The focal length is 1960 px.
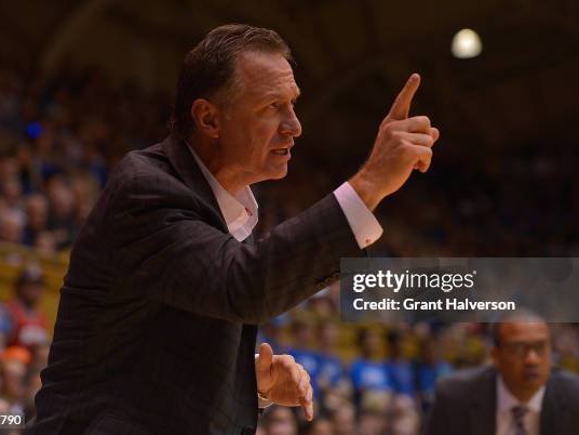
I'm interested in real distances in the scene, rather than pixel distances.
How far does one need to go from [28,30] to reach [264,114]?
1861 centimetres

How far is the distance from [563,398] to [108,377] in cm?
226

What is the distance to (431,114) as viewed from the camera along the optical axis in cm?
533

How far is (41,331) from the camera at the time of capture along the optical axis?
948 centimetres

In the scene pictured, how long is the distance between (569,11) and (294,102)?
56.9 feet

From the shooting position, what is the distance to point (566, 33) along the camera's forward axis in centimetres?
2131

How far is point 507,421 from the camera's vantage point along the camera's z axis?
4.94 m

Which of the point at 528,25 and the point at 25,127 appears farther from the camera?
the point at 528,25

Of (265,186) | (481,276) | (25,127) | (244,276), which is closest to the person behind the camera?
(244,276)

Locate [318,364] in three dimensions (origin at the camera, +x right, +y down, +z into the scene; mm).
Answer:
(94, 482, 6450)

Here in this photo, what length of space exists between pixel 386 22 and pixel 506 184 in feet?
16.1

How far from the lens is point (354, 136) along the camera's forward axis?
12.2 meters

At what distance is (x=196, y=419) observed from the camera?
8.55ft

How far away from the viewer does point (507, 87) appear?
65.3ft

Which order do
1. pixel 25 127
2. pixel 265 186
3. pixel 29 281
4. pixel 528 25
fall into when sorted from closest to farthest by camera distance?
pixel 265 186 → pixel 29 281 → pixel 25 127 → pixel 528 25

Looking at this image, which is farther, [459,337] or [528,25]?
[528,25]

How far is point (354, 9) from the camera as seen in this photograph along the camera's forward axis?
21.0 m

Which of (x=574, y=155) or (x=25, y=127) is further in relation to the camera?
(x=574, y=155)

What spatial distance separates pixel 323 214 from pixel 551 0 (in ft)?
57.8

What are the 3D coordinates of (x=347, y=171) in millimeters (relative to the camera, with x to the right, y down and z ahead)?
(204, -162, 6911)

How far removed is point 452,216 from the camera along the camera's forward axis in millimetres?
12317

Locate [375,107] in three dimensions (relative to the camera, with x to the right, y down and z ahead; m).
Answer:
(0.48, -0.61, 10.95)

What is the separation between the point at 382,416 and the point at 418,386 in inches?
20.2
